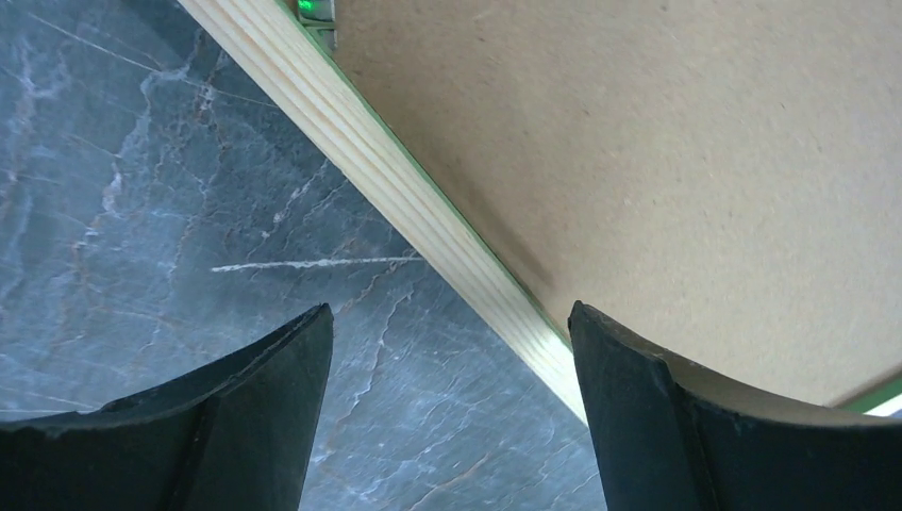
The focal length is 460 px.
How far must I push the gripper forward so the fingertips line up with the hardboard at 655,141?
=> 4.0cm
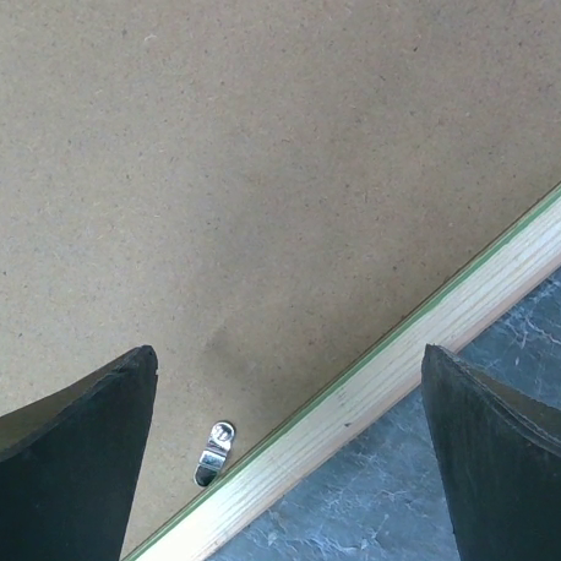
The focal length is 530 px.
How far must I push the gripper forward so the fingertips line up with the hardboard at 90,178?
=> 6.1cm
